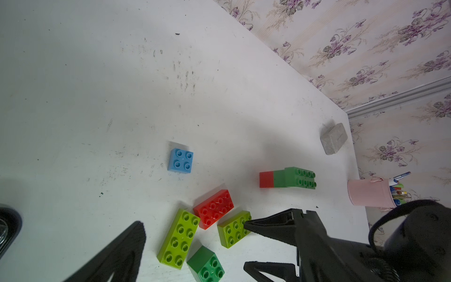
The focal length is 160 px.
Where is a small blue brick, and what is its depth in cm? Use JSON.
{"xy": [180, 160], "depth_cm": 24.4}
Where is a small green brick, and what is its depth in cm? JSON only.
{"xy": [173, 253], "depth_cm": 21.1}
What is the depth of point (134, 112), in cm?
24.0
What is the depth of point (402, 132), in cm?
68.6
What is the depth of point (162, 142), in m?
0.254
